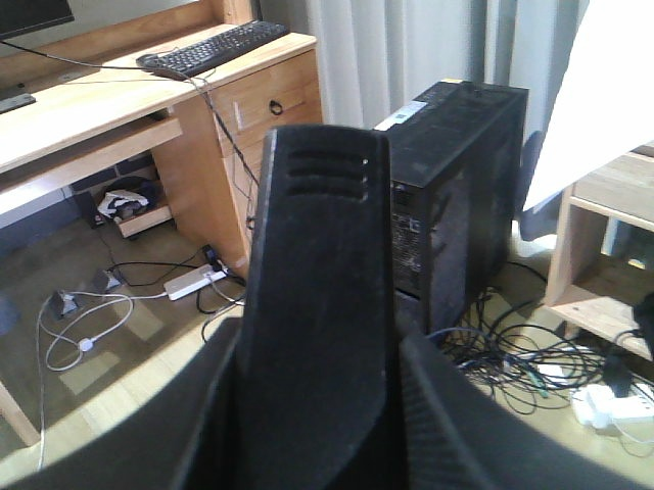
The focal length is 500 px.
Which is further into the scene, the point at (571, 187) or the point at (358, 272)? Answer in a sentence.

My answer is the point at (571, 187).

Estimate the distance from the camera to the point at (550, 355). Answer in a sentence.

The point at (550, 355) sits about 136.7 centimeters away.

I want to know how far the point at (205, 197) is from the camera. Answer in a sentence.

Its depth is about 168.7 centimeters.

